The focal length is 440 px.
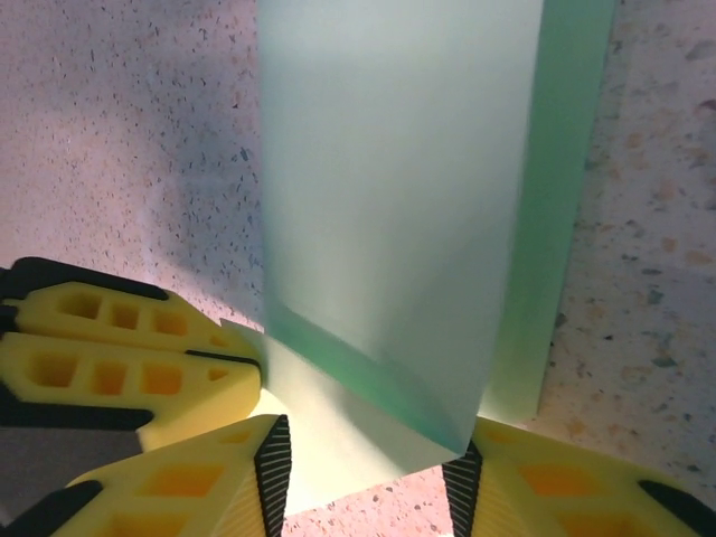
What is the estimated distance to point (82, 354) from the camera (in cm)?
10.4

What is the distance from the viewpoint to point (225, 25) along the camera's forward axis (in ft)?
0.465

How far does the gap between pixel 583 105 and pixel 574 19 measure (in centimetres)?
1.5

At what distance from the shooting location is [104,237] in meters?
0.253

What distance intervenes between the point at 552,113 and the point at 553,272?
0.030 meters

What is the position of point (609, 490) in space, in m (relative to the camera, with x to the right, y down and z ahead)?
(0.034, 0.030, 0.059)

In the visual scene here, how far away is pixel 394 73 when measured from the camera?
101 millimetres

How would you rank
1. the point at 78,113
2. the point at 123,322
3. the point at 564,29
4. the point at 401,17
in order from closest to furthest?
the point at 564,29 → the point at 401,17 → the point at 123,322 → the point at 78,113

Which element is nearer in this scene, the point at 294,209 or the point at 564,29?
the point at 564,29

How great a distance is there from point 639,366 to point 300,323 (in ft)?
0.308

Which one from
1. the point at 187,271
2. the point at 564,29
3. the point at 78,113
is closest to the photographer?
the point at 564,29

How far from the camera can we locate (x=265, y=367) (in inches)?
5.26

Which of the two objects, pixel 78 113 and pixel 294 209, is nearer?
pixel 294 209

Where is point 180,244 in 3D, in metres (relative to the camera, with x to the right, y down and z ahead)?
(-0.078, -0.012, 0.190)

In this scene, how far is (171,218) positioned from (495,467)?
0.560 ft

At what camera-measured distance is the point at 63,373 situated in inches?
4.09

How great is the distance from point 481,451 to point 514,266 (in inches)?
1.52

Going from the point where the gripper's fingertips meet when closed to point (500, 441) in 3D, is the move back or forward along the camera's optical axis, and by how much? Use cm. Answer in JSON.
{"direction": "back", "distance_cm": 1.8}

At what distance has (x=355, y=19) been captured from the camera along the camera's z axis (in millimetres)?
106

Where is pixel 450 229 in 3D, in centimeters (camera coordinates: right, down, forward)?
(2.0, -1.0, 9.7)

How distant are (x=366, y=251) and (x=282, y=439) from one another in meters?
0.051

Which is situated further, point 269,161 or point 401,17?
point 269,161

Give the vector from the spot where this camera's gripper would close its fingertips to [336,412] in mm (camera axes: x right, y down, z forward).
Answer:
(-8, 2, 22)

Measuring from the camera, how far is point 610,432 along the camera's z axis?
0.278ft

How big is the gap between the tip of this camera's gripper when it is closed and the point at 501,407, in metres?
0.032

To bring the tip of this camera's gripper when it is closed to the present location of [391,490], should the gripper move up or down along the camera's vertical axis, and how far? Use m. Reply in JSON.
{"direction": "down", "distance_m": 0.030}

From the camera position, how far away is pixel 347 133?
114mm
